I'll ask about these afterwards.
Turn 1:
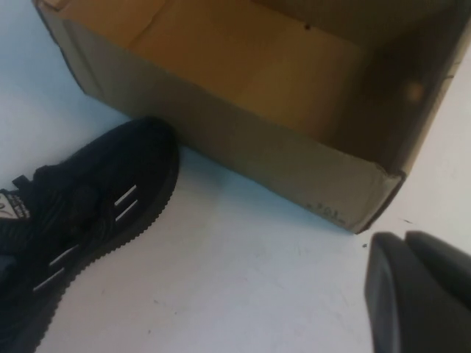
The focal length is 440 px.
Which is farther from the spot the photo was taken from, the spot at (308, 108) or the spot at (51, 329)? the spot at (308, 108)
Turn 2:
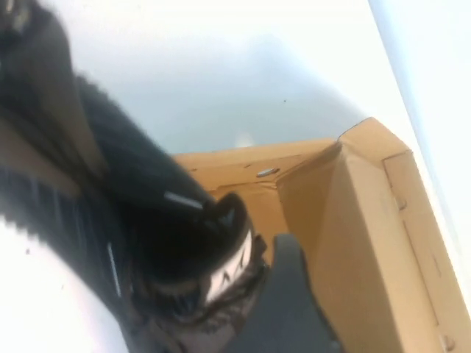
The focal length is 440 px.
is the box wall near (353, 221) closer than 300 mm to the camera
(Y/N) N
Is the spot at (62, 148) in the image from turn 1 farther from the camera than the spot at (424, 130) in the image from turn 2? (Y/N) N
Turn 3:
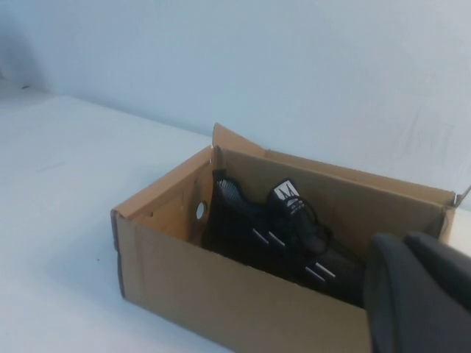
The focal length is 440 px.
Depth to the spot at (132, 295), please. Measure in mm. 513 mm
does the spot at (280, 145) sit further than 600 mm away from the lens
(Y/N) Y
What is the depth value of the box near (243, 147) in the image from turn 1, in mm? 367 mm
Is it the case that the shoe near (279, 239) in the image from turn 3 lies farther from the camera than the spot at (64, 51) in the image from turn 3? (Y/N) N
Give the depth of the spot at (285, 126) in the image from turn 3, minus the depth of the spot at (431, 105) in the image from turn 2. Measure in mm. 196 mm
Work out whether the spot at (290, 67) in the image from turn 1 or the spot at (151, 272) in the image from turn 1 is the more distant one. the spot at (290, 67) in the image from turn 1
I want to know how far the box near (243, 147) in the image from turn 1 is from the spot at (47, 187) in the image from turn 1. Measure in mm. 158 mm
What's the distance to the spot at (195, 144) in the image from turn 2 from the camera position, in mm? 531 mm
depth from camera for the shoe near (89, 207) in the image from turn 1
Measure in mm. 347 mm
